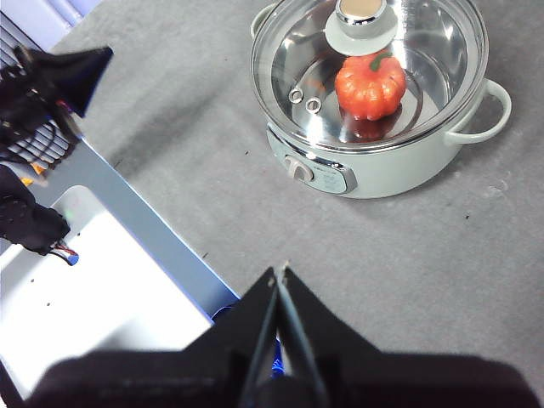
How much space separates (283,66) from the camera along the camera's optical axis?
47.7 cm

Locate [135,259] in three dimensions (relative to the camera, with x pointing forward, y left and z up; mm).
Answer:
(529, 197, -78)

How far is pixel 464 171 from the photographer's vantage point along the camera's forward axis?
472 mm

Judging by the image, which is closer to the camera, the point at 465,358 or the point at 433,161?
the point at 465,358

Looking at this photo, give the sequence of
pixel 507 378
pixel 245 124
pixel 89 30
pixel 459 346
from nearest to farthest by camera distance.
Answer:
1. pixel 507 378
2. pixel 459 346
3. pixel 245 124
4. pixel 89 30

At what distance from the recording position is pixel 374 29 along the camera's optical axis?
36.5 cm

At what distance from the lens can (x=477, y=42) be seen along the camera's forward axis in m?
0.38

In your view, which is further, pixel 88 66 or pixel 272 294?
pixel 88 66

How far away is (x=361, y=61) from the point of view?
0.43 m

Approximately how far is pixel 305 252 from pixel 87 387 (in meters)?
0.43

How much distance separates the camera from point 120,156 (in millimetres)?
607

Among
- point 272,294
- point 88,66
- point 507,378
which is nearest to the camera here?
point 507,378

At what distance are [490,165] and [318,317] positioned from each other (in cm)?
45.3

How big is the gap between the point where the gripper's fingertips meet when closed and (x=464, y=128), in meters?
0.32

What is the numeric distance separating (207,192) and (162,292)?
0.15 meters

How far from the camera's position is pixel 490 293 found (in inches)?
16.36

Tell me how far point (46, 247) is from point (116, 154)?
17.1 cm

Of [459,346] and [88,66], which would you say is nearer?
[459,346]

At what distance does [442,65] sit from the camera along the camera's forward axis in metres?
0.45

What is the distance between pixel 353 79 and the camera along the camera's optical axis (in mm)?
428

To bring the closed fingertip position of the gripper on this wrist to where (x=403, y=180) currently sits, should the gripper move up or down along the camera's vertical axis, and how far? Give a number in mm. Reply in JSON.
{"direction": "up", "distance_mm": 50}

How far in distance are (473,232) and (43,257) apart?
0.58 meters

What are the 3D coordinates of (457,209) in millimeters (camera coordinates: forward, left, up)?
(457, -212, -8)

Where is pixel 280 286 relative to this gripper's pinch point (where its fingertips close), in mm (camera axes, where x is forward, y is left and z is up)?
(-21, 0, 1)

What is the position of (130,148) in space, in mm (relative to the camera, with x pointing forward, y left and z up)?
(609, 235, 86)

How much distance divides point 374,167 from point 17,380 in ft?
1.73

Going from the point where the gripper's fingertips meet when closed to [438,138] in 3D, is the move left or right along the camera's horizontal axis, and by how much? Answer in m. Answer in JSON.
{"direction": "right", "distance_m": 0.153}
